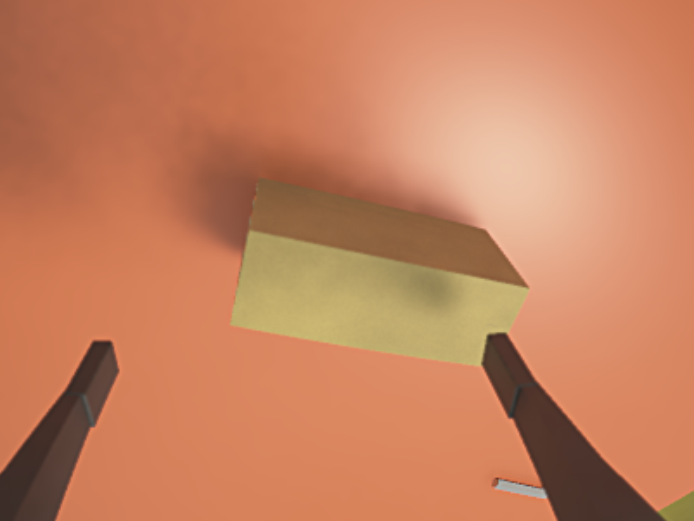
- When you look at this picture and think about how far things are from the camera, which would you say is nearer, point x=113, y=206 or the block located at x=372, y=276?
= block located at x=372, y=276
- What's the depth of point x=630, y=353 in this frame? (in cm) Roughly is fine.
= 23
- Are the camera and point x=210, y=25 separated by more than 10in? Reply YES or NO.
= NO
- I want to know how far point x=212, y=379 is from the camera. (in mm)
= 210
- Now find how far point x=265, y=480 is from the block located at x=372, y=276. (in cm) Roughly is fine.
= 16
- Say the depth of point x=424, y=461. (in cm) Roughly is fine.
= 25
